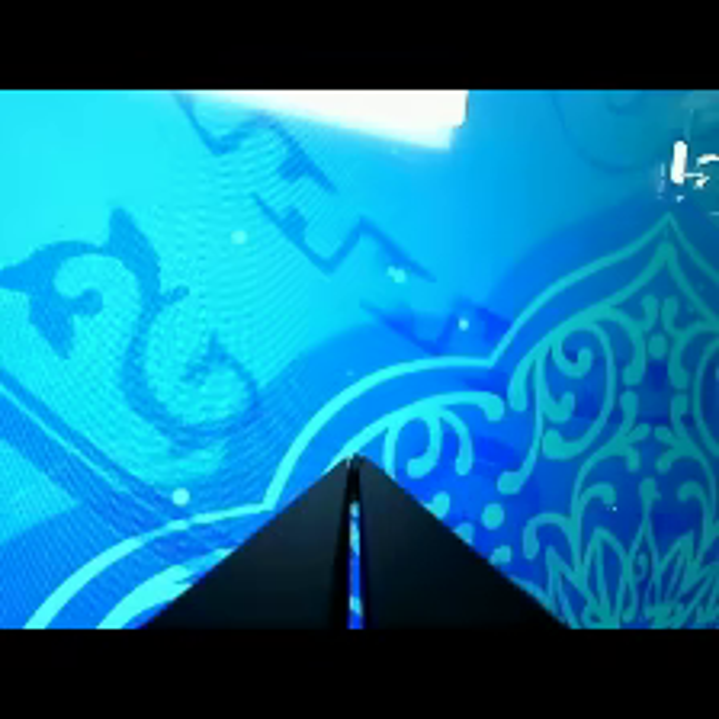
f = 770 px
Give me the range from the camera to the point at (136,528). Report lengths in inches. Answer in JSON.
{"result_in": 11.5}
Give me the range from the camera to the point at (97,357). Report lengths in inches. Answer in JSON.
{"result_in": 11.1}
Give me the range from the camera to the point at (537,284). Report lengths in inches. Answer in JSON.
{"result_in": 14.0}
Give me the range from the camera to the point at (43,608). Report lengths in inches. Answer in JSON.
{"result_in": 11.1}
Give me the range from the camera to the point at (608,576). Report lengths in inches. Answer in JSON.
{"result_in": 15.4}
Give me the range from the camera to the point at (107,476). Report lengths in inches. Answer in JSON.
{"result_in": 11.3}
